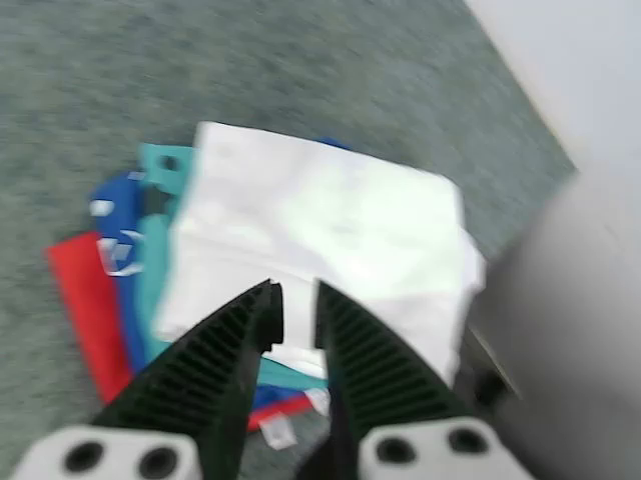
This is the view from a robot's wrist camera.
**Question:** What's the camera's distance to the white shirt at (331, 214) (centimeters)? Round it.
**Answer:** About 28 centimeters.

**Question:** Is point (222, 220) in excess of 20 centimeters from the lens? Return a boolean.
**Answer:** True

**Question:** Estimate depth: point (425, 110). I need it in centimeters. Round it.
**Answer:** About 38 centimeters.

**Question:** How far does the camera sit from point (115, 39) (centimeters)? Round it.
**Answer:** Somewhere near 31 centimeters.

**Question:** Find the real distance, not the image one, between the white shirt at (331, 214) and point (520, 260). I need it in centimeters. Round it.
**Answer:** Roughly 49 centimeters.

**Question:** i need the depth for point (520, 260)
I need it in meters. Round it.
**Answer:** It's about 0.67 meters away.

